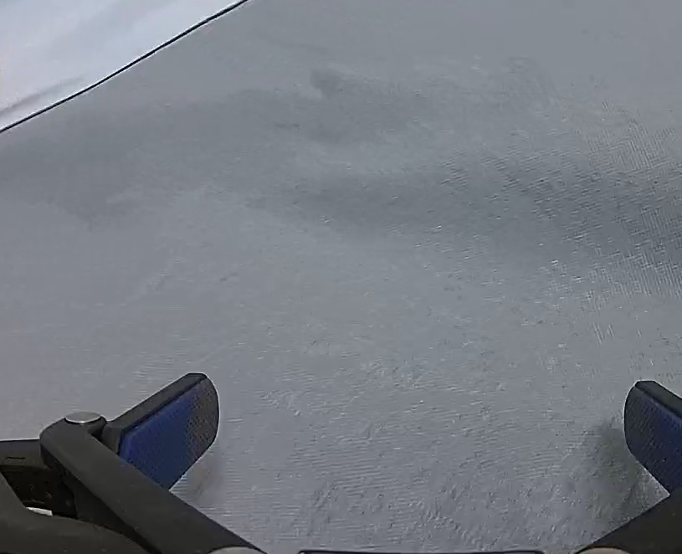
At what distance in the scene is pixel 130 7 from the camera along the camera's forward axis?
0.42 metres

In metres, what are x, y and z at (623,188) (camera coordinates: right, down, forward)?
(0.100, -0.031, 0.206)

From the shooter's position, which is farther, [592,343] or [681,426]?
[592,343]

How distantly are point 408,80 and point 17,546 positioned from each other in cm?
26.6

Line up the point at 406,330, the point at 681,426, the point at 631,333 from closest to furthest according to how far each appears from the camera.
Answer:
the point at 681,426 → the point at 631,333 → the point at 406,330

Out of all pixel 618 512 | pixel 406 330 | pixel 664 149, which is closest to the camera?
pixel 618 512

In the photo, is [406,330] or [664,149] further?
[664,149]

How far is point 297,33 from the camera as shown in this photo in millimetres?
358

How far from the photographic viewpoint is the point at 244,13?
40.6cm

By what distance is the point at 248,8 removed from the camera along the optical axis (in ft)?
1.35

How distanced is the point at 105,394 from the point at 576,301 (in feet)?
0.53

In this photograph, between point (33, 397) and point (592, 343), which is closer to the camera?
point (592, 343)

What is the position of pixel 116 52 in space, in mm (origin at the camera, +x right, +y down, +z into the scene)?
(-160, -152, 397)

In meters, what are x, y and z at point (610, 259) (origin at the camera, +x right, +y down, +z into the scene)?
(0.086, -0.005, 0.188)

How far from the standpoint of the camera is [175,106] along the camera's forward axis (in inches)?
12.81

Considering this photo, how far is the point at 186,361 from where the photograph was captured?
0.21 metres

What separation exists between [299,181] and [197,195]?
1.86 inches

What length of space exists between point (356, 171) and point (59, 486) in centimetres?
18.5

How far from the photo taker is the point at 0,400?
218 mm

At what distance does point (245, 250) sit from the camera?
0.777 ft

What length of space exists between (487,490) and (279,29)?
311 mm

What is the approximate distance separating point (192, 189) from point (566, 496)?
0.20 m

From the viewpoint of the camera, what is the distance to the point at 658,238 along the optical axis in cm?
18.7
